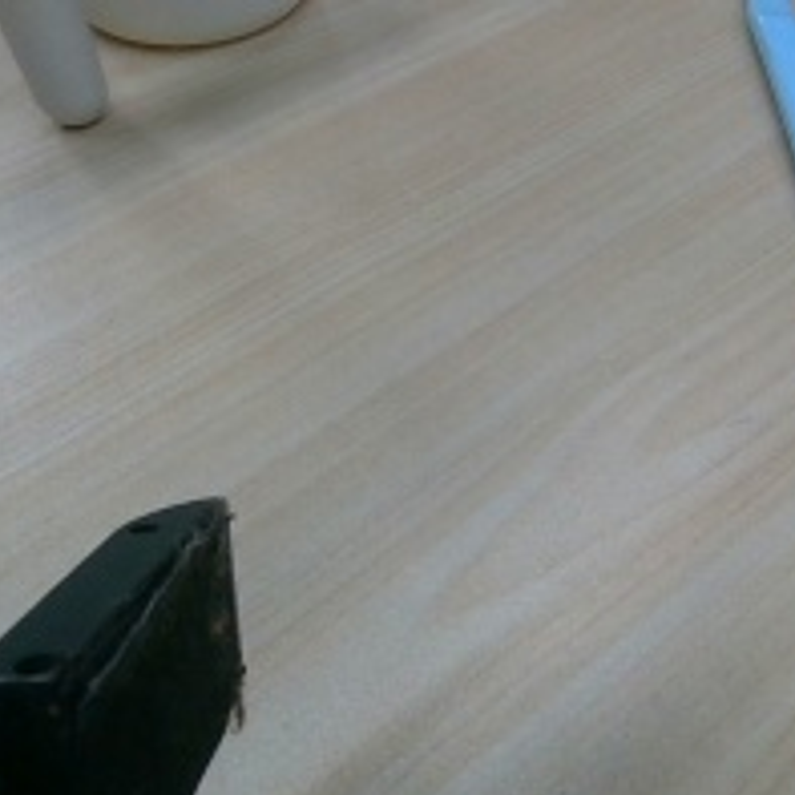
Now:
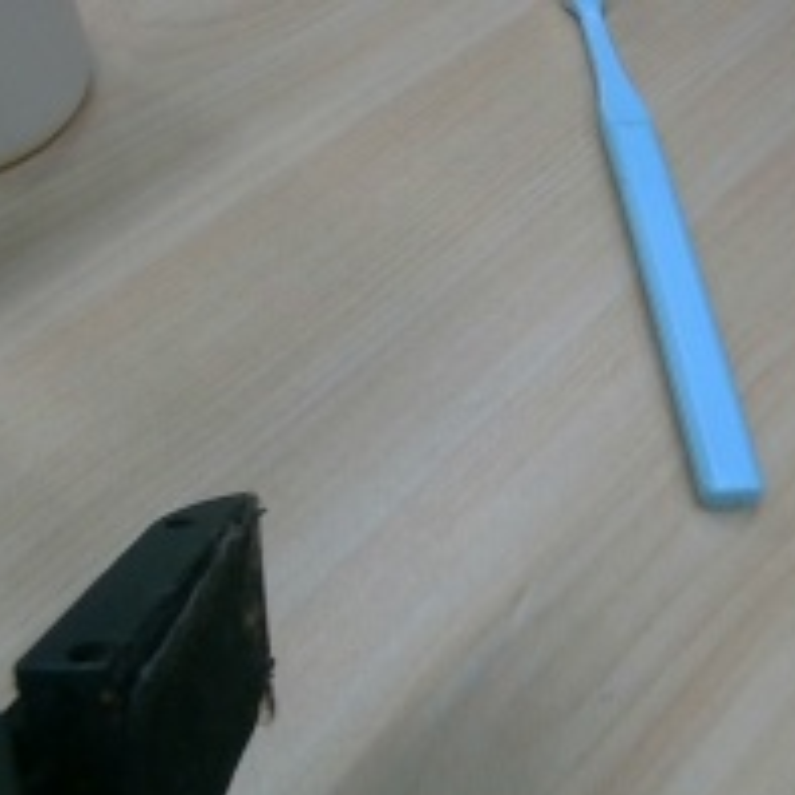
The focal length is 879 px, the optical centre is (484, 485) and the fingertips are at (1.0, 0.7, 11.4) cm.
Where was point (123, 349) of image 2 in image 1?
[329, 159]
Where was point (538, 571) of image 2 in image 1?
[683, 327]
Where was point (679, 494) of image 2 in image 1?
out of view
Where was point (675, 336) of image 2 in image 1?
out of view
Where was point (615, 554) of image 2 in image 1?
[754, 320]
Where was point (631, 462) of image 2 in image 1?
[771, 257]
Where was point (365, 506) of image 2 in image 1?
[528, 273]
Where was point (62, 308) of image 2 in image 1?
[281, 131]
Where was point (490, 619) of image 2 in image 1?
[636, 357]
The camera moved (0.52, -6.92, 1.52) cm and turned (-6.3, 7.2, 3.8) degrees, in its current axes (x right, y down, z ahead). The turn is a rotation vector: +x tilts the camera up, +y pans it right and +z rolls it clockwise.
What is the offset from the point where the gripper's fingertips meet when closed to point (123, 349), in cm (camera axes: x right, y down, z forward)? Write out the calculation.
Match in image 1: (329, 159)
Lens distortion: small
With the camera's turn undone = (329, 159) rotated by (6.3, -7.2, -3.8) degrees = (174, 47)
Disparity in y = 47 - 349 = -302 px
Pixels from centre = 47 - 485 = -438 px
Depth = (focal length · move down - pixels from centre · move ahead) / disparity = (879 · (-6.92) - (-438) · 1.52) / (-302) = (-6082.68 - (-665.76)) / (-302) = -5416.92 / (-302) = 17.9 cm
Right of the camera = (x - centre x) · depth / focal length = (123 - 484) · 17.9 / 879 = -7.4 cm
Down from the camera = (y - centre y) · depth / focal length = (349 - 485) · 17.9 / 879 = -2.8 cm
Offset = (right, down, depth) - fingertips = (-7.4, -2.8, 17.9) - (1.0, 0.7, 11.4) = (-8.4, -3.5, 6.5) cm
Would the fingertips close on that exact spot? no
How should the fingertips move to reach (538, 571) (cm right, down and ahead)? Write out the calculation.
Match in image 1: (683, 327)
Lens distortion: small
With the camera's turn undone = (683, 327) rotated by (6.3, -7.2, -3.8) degrees = (559, 220)
Disparity in y = 220 - 571 = -351 px
Pixels from centre = 220 - 485 = -265 px
Depth = (focal length · move down - pixels from centre · move ahead) / disparity = (879 · (-6.92) - (-265) · 1.52) / (-351) = (-6082.68 - (-402.8)) / (-351) = -5679.88 / (-351) = 16.2 cm
Right of the camera = (x - centre x) · depth / focal length = (538 - 484) · 16.2 / 879 = 1.0 cm
Down from the camera = (y - centre y) · depth / focal length = (571 - 485) · 16.2 / 879 = 1.6 cm
Offset = (right, down, depth) - fingertips = (1.0, 1.6, 16.2) - (1.0, 0.7, 11.4) = (0.0, 0.9, 4.8) cm
Would the fingertips close on that exact spot? no
